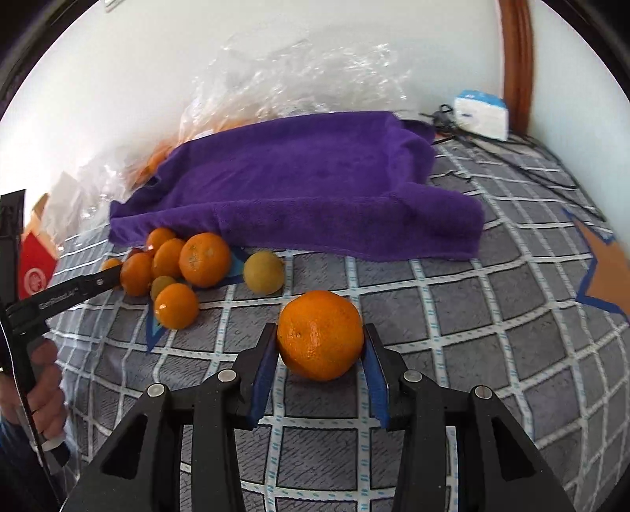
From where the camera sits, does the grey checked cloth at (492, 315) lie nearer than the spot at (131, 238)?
Yes.

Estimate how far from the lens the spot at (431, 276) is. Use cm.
14.1 cm.

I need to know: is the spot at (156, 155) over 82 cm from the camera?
No.

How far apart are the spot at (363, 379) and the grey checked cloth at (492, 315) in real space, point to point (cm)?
8.5 cm.

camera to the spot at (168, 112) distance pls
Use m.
0.375 m.

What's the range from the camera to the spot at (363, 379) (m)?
0.112 m.

